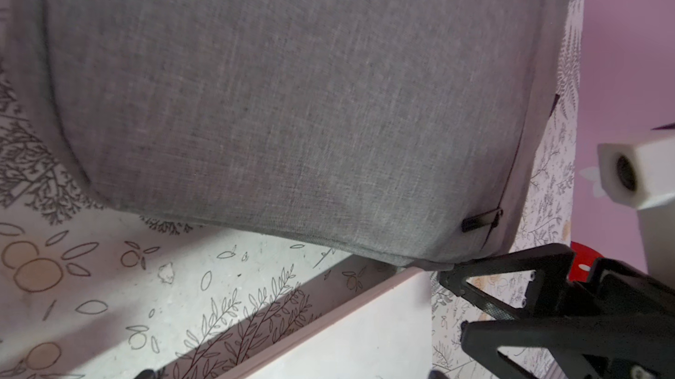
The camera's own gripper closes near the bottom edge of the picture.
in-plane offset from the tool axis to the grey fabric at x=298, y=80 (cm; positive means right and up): (0, 8)
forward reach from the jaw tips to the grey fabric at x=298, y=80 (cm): 4
